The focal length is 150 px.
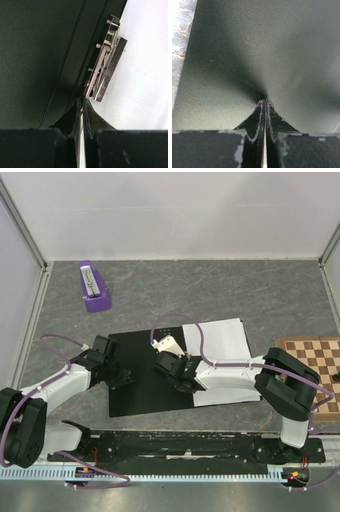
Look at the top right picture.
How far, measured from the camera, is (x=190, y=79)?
0.114 m

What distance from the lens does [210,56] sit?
0.109m

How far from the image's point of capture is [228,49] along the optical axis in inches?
4.34

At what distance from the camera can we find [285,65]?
0.136 meters

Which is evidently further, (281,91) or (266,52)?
(281,91)

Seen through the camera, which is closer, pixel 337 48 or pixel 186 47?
pixel 186 47

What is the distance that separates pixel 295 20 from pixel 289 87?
65mm

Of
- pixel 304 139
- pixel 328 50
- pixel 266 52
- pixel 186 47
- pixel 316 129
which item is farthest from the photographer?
pixel 316 129

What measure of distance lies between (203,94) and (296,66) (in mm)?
85

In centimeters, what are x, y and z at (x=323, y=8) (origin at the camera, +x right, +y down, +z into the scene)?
(5.3, -5.9, 11.6)

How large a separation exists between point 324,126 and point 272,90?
13.8cm

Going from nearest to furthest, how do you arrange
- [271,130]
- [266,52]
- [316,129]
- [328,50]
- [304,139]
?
1. [304,139]
2. [271,130]
3. [266,52]
4. [328,50]
5. [316,129]

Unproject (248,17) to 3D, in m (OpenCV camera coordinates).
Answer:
(-0.005, -0.044, 0.102)

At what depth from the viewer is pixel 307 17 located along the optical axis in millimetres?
116

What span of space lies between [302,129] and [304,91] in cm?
7.4

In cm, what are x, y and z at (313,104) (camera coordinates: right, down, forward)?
(7.2, 2.5, 18.6)

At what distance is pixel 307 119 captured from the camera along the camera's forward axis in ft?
0.665

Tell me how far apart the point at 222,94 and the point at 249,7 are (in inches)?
2.78

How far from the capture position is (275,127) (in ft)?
0.265

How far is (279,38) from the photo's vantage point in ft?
0.388

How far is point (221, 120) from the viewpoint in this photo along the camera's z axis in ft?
0.487

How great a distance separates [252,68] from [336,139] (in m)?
0.100

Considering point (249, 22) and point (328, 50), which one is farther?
point (328, 50)
